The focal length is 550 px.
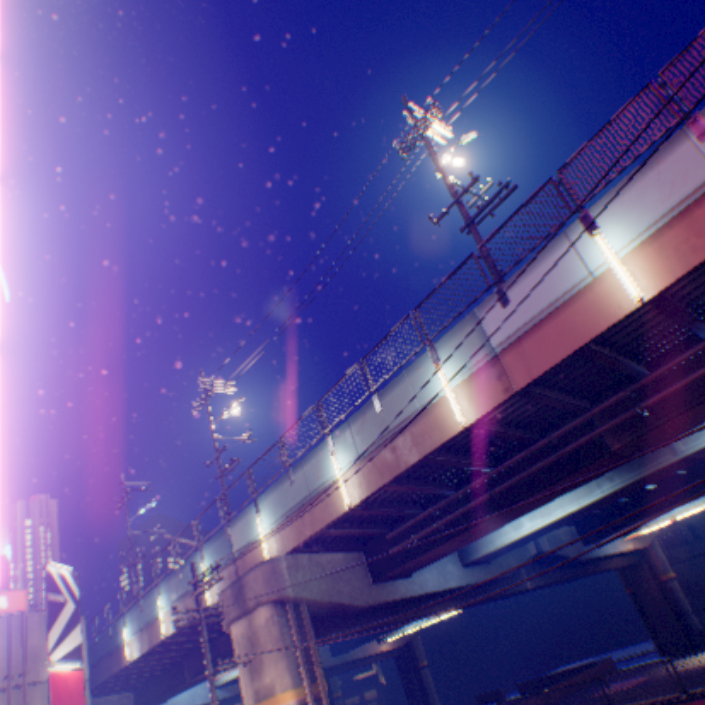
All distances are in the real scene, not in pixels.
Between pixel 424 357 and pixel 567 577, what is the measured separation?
22.5m

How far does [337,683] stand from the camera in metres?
60.2

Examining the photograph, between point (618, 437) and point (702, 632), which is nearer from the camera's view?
point (618, 437)

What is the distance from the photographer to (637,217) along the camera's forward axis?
1126 centimetres

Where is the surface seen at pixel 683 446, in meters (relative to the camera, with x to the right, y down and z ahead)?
(11.11, 3.19, 17.62)

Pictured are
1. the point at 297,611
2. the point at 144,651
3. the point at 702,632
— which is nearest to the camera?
the point at 297,611

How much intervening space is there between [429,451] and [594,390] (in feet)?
15.6

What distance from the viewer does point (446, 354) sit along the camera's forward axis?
14576 millimetres

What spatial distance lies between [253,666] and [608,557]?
25.6m

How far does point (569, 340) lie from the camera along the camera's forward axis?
39.2 feet

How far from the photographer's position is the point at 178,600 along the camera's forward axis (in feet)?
81.0

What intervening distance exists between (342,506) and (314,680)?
592 cm

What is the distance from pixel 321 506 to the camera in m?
17.7

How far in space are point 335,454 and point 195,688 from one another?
31126 mm

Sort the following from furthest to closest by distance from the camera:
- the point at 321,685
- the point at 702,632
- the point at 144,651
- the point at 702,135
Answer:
the point at 702,632 → the point at 144,651 → the point at 321,685 → the point at 702,135

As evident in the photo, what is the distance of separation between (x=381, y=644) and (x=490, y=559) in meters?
30.5

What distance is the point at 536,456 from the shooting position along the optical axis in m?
15.8

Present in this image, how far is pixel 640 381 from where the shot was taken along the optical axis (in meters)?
13.6

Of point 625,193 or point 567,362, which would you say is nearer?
point 625,193

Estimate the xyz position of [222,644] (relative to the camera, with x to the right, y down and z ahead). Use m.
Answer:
(-6.80, 15.50, 27.74)

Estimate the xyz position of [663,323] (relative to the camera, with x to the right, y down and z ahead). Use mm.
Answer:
(7154, -616, 12379)

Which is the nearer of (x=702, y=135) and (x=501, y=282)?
(x=702, y=135)

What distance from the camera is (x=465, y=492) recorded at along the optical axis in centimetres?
1719
